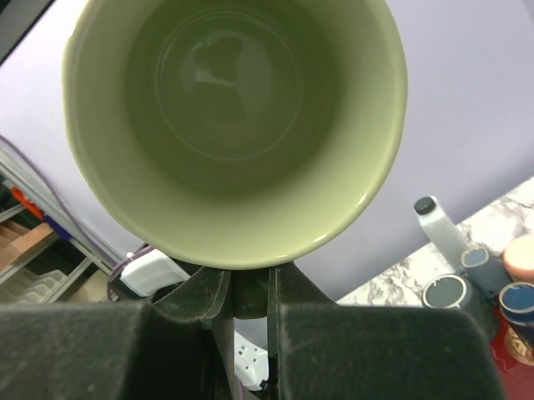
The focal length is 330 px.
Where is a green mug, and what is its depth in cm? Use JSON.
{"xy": [234, 125], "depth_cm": 16.5}
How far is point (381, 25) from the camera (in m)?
0.085
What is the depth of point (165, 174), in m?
0.133
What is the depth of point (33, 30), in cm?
65.6
